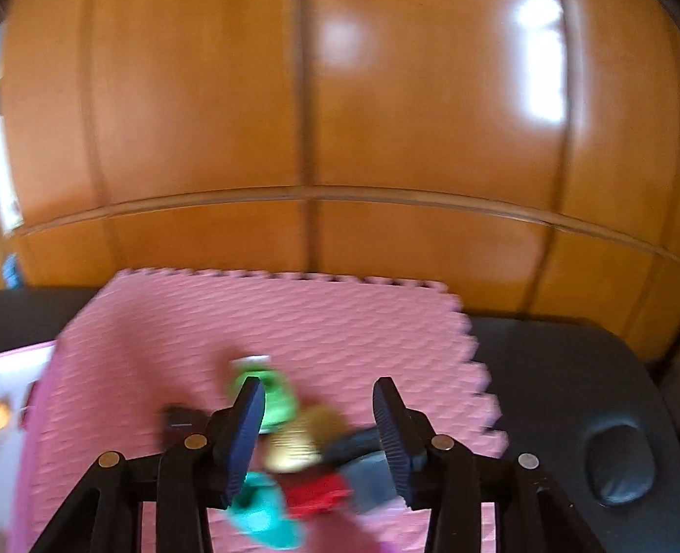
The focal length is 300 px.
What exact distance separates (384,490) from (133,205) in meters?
0.53

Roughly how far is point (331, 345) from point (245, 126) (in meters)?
0.30

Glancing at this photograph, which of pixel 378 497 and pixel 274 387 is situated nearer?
pixel 378 497

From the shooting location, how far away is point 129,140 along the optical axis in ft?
1.16

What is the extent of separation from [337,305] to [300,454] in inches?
8.90

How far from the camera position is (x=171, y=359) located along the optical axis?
0.969 feet

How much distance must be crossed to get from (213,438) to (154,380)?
262mm

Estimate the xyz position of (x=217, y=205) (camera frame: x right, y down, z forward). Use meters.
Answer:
(-0.179, -0.109, 0.414)

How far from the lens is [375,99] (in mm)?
333

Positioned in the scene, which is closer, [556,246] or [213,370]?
[213,370]

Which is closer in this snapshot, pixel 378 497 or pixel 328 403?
pixel 378 497

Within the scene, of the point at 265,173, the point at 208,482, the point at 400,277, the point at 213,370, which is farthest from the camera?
the point at 400,277

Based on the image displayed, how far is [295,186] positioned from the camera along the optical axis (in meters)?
0.40

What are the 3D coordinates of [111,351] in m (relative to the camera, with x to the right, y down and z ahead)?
(-0.290, 0.089, 0.293)

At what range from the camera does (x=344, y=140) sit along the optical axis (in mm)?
363

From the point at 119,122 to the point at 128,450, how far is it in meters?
0.46

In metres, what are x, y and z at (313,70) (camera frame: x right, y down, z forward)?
(-0.028, -0.263, 0.316)

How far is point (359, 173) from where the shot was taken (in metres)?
0.39

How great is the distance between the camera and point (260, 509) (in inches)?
5.15

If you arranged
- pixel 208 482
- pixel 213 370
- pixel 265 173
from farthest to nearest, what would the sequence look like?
pixel 265 173 > pixel 213 370 > pixel 208 482

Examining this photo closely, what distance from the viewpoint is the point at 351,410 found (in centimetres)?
25.7

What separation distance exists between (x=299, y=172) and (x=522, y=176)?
1.049 feet

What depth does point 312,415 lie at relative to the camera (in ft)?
0.73
